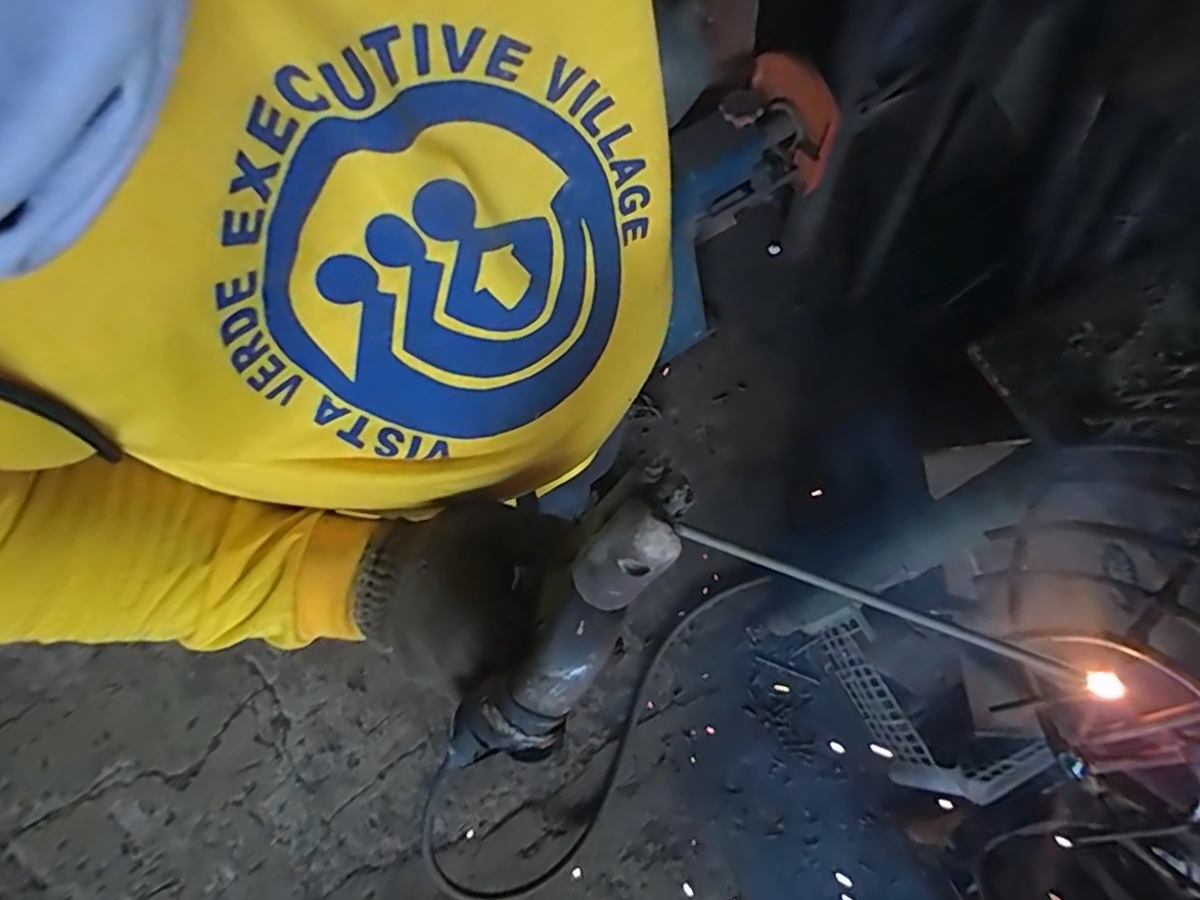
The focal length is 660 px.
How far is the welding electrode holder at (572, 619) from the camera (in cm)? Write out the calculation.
Endpoints: (668, 466), (464, 767)
True size ≈ 13.5 cm
Size in the image = sqrt((668 - 464)^2 + (767 - 466)^2) = 364 px
Depth = focal length * true size / size in the image = 660 * 13.5 / 364 = 24.5 cm
